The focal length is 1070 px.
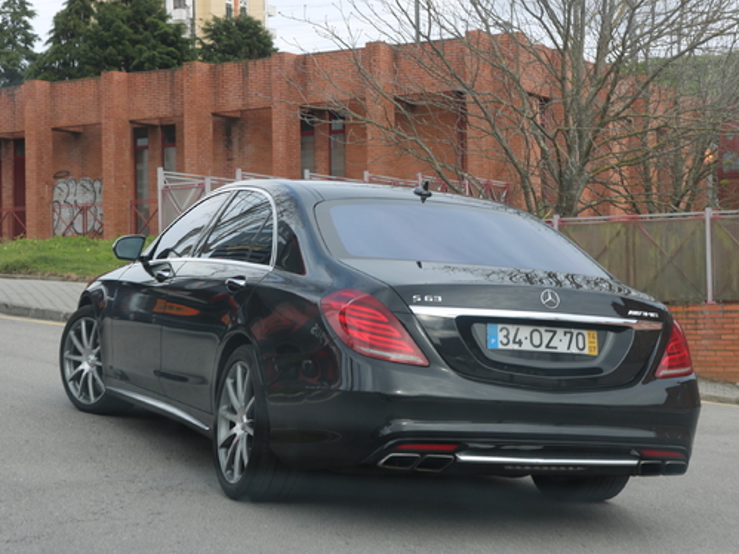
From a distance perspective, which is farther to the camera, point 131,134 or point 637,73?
point 131,134

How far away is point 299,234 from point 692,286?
10710 millimetres

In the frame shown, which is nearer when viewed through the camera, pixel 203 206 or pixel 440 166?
pixel 203 206

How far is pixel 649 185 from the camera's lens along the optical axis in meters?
19.5

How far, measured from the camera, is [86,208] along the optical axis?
40169mm

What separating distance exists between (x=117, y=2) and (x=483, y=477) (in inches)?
2147

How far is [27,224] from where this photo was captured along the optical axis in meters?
40.5

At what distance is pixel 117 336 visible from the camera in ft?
21.6

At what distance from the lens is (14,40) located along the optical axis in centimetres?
6621

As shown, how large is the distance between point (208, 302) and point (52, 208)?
37.2 metres

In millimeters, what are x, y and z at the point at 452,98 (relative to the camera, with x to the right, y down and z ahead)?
(1316, -2832, 16944)

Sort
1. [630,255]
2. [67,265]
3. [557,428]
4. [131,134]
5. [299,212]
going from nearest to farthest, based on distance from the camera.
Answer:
[557,428] → [299,212] → [630,255] → [67,265] → [131,134]

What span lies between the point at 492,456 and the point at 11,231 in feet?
133

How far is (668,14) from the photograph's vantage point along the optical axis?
15291 mm

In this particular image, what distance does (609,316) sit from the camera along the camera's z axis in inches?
181

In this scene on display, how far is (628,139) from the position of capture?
19102mm

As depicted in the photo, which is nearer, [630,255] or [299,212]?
[299,212]

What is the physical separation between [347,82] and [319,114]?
486 cm

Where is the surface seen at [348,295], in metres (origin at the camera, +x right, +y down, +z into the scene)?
(-0.09, 0.08, 4.42)

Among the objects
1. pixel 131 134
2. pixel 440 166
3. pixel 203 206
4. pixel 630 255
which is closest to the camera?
pixel 203 206

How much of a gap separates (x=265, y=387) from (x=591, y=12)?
12543 millimetres

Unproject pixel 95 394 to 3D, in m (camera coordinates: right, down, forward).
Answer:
(-1.80, 0.78, 7.08)

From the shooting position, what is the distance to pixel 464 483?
578 cm
